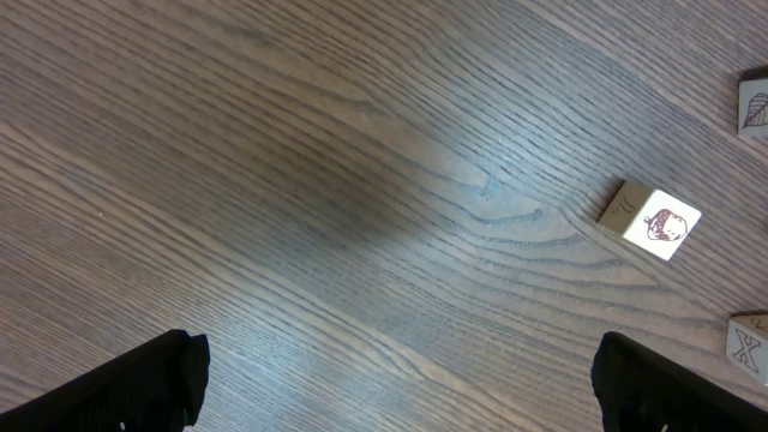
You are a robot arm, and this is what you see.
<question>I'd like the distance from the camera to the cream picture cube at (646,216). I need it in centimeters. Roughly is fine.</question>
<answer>21 cm</answer>
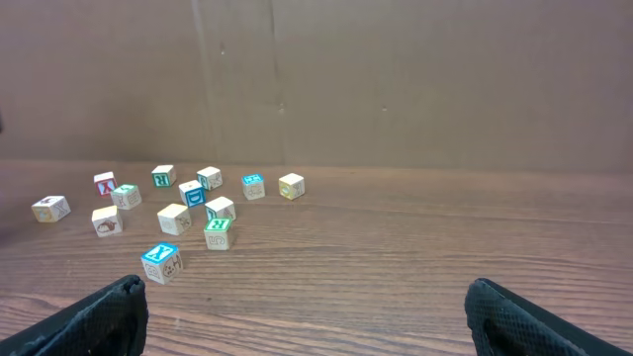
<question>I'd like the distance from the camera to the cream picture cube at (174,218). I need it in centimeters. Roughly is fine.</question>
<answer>43 cm</answer>
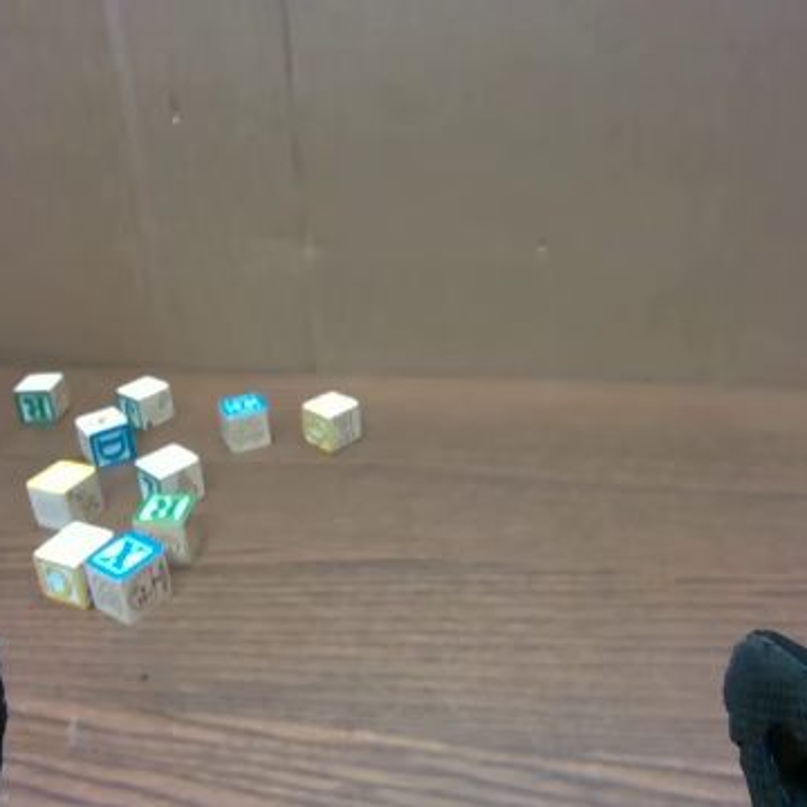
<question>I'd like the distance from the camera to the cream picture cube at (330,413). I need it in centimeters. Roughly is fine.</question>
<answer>51 cm</answer>
